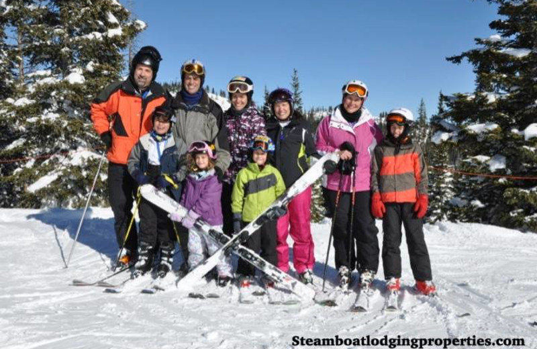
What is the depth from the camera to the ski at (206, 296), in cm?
386.5
